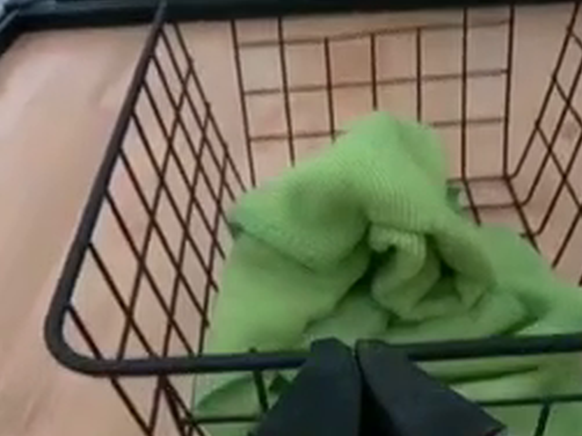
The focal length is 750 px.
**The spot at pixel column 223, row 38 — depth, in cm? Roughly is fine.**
67 centimetres

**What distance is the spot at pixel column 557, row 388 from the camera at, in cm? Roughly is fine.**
29 centimetres

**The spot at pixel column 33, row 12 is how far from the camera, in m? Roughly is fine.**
0.72 metres

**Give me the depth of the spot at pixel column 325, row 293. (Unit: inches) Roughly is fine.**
11 inches

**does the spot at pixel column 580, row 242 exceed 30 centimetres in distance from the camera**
yes

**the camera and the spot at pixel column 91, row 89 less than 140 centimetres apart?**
yes

